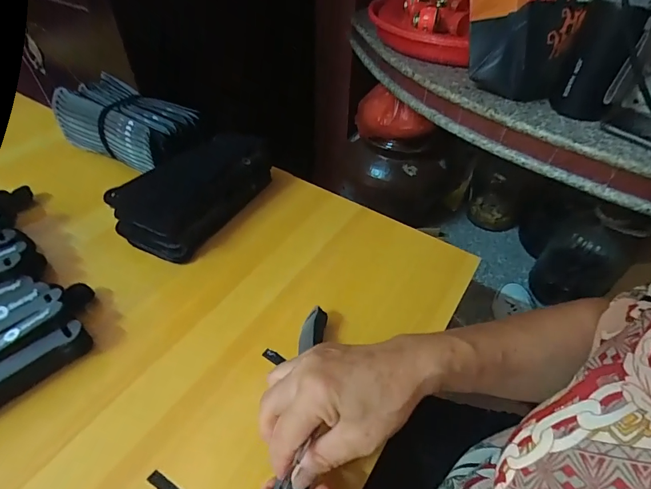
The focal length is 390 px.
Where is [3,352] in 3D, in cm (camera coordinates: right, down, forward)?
(-28.0, 9.4, 33.9)

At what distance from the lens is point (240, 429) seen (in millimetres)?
353

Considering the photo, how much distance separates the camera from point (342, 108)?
995 mm

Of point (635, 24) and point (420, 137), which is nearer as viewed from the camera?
point (635, 24)

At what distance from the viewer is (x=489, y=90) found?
2.009ft

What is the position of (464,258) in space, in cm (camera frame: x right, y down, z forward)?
(17.4, 1.7, 48.7)

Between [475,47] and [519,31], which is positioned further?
[475,47]

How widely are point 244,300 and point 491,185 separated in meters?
0.941

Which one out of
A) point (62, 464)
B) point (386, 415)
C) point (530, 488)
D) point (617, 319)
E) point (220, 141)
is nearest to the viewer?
point (530, 488)

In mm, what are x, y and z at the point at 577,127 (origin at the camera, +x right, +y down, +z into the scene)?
(361, -168, 559)

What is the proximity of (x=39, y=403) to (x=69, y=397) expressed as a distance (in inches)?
0.99

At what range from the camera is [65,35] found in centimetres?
66.8

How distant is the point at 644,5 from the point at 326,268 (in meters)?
0.485

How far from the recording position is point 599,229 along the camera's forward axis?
89.1cm

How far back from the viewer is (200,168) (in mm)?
497

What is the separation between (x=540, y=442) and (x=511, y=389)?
0.112 meters

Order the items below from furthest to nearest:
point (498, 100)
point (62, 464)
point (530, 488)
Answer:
1. point (498, 100)
2. point (62, 464)
3. point (530, 488)

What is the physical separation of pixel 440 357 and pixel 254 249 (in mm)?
295

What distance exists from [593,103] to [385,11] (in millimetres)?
390

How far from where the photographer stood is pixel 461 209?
48.68 inches

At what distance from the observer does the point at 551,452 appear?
198mm

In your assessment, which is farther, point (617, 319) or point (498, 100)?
point (498, 100)

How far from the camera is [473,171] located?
1.148 metres
